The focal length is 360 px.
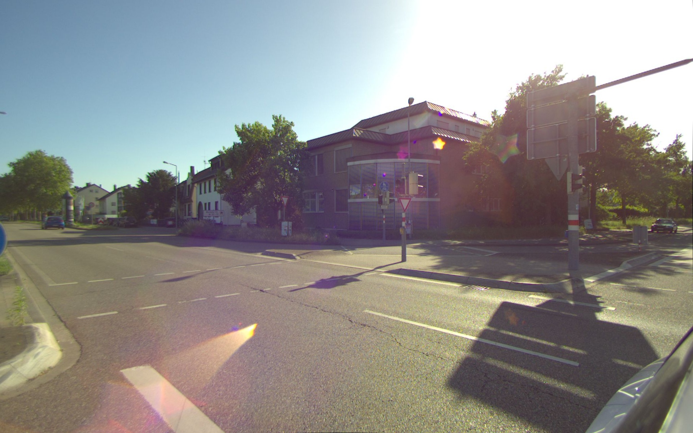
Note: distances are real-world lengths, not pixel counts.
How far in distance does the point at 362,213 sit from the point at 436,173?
7.30m

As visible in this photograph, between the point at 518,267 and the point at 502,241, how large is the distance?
10799mm

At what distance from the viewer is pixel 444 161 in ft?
109

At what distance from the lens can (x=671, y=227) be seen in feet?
116

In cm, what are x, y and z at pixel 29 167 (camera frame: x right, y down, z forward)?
(-6480, -899, 7430)

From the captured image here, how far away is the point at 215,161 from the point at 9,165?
5780cm

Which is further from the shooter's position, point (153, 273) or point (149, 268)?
point (149, 268)

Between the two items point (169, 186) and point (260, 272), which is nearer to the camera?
point (260, 272)

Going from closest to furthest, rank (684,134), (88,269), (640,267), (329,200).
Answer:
(88,269)
(640,267)
(329,200)
(684,134)

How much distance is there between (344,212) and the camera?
112ft

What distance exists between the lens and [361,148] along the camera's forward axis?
109ft

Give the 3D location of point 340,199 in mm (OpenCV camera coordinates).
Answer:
(-133, -1226, 34664)

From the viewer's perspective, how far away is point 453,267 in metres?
9.73

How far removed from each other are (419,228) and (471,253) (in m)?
10.4

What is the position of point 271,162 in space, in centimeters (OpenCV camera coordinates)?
(-637, -434, 3230)

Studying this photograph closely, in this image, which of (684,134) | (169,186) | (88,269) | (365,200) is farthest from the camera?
(169,186)

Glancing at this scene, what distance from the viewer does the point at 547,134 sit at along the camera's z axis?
39.0 ft

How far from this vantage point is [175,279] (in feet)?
27.6

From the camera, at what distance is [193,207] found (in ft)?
189

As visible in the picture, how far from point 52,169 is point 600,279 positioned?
9594 centimetres

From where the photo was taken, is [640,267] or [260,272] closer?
[260,272]

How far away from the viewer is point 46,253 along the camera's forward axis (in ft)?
45.2

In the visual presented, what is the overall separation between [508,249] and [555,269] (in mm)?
6601
